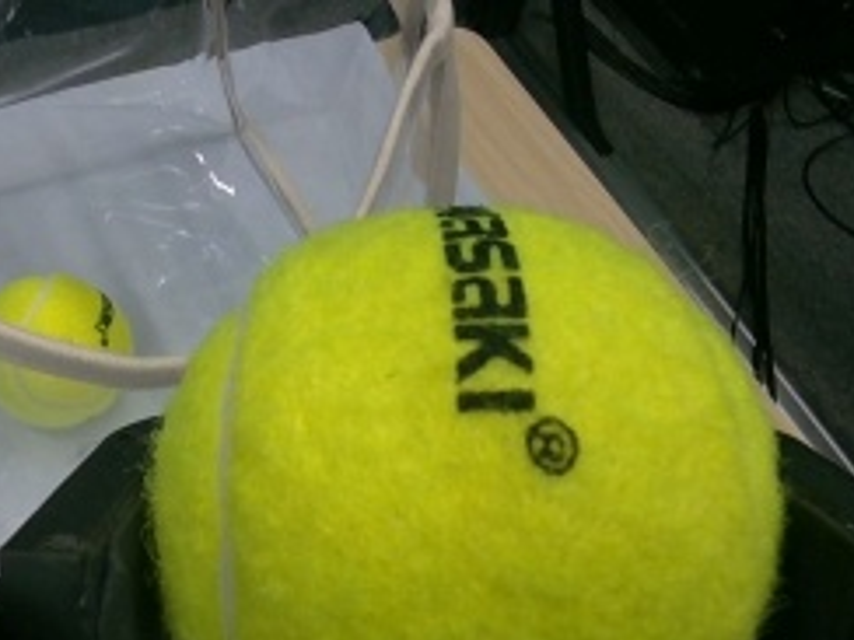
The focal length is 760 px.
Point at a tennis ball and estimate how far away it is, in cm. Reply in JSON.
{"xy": [467, 501], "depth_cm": 6.1}
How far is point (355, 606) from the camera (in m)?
0.061
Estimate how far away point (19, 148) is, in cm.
42.2
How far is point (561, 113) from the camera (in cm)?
147.7
